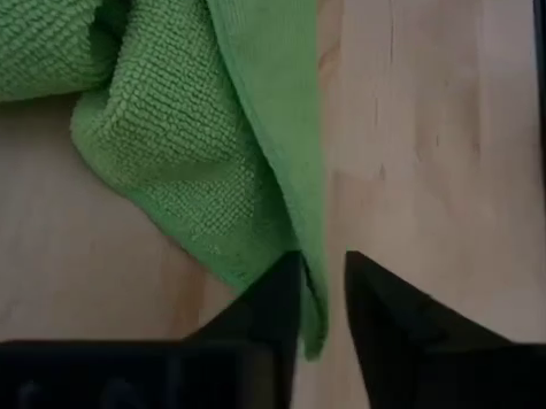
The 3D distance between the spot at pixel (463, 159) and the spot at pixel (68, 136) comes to 6.9in.
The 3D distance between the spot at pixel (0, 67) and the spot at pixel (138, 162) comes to 1.4in.
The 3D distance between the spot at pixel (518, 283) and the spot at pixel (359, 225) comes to 4.2in.
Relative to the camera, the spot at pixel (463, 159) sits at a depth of 7.3in.
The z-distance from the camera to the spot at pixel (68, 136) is 4.5in.
